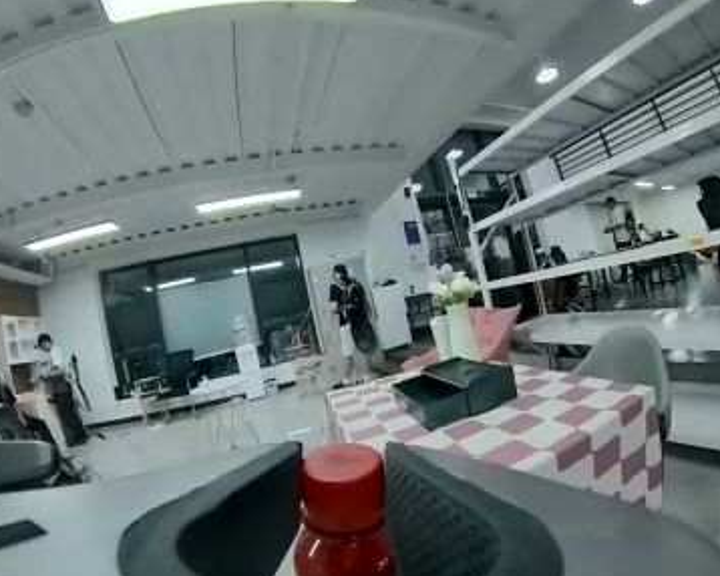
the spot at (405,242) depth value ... 5.60m
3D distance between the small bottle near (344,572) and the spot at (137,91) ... 2.76m
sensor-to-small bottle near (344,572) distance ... 0.09m
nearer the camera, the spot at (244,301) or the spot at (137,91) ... The spot at (137,91)
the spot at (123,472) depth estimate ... 2.17m
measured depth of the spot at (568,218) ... 5.99m
